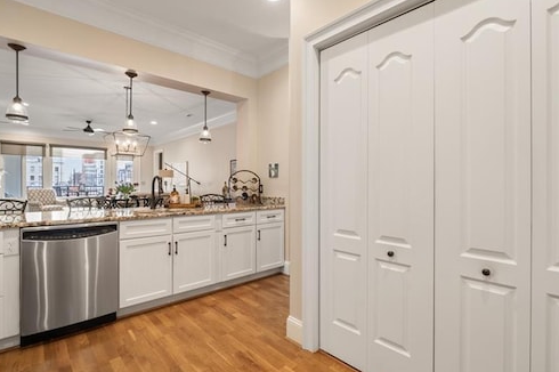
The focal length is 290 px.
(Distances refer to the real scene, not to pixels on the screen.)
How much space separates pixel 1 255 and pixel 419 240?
2.80 metres

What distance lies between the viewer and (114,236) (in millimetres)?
2564

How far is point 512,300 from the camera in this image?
4.23 feet

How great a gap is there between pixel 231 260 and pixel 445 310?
2.38m

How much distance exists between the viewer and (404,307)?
1.65 meters

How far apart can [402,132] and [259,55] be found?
121 inches

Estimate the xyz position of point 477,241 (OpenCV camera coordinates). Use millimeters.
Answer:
(935, 262, 1384)

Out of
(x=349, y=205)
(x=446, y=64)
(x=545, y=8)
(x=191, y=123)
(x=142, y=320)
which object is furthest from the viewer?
(x=191, y=123)

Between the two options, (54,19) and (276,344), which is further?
(54,19)

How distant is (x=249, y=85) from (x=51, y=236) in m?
3.06

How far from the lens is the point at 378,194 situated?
5.77ft

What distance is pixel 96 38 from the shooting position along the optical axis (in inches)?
114

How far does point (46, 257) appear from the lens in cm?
222

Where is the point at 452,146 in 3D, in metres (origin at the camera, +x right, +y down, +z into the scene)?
(0.86, -0.20, 1.46)

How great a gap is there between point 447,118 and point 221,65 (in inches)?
127

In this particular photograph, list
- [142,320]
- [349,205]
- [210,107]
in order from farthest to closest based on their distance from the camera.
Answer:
[210,107], [142,320], [349,205]

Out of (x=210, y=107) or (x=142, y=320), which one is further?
(x=210, y=107)

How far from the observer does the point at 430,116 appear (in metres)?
1.54

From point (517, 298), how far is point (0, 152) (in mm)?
11589

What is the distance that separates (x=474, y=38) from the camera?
1.39 meters

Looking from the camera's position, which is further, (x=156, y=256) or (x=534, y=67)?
(x=156, y=256)

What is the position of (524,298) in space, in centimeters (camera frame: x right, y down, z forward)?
(105, 48, 126)

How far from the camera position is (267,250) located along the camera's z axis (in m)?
3.79
